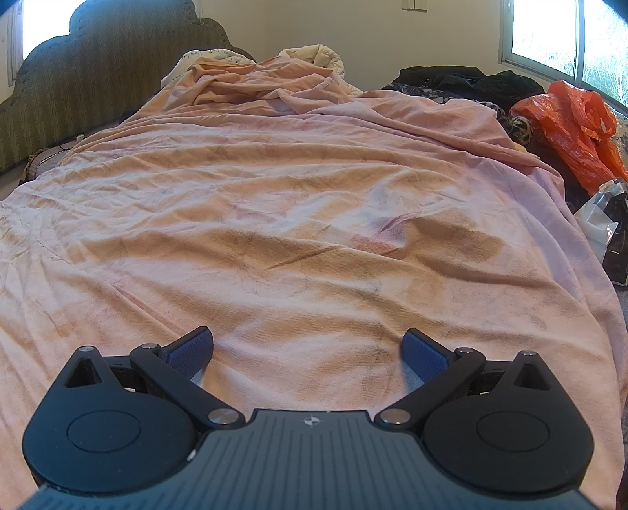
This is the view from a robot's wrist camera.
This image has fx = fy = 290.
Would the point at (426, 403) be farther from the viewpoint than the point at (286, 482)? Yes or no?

Yes.

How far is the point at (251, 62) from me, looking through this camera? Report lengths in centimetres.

80.9

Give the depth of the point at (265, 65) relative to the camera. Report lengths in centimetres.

66.1

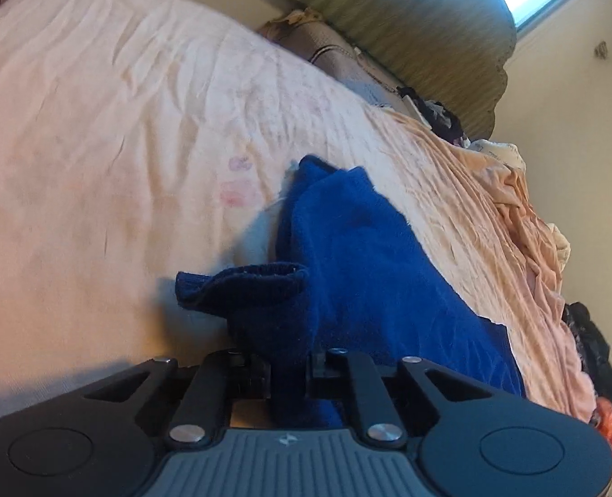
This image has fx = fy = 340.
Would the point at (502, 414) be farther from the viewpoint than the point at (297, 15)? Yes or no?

No.

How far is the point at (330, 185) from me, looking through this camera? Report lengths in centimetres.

24.4

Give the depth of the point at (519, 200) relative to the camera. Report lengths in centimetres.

87.3

